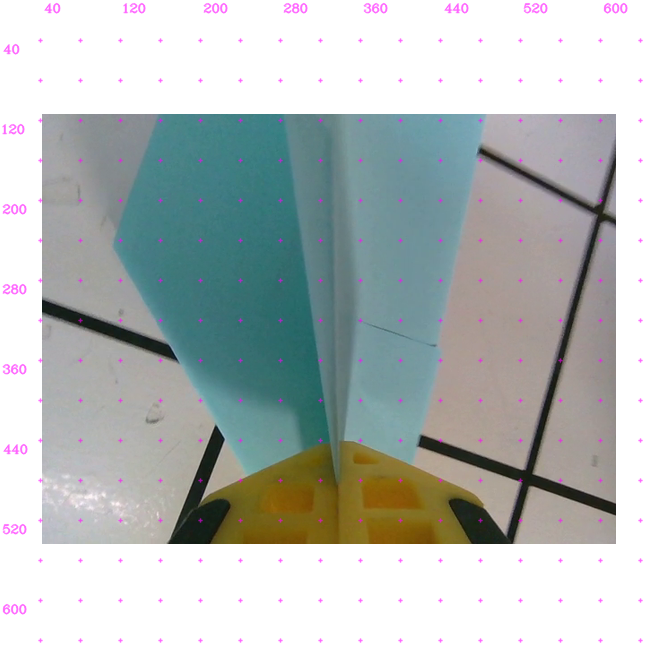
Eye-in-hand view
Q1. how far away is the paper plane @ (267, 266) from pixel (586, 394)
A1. 12 centimetres.

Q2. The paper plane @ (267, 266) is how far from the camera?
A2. 10 centimetres.

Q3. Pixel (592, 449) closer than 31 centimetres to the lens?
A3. Yes.

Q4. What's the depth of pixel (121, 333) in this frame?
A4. 10 centimetres.

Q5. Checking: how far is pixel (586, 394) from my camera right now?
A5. 12 centimetres.

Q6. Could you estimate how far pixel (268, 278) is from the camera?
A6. 10 centimetres.

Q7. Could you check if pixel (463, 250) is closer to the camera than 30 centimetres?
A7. Yes.

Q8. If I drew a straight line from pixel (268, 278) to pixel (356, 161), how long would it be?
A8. 5 centimetres.

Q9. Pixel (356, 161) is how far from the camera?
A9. 11 centimetres.

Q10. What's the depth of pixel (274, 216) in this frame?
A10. 11 centimetres.

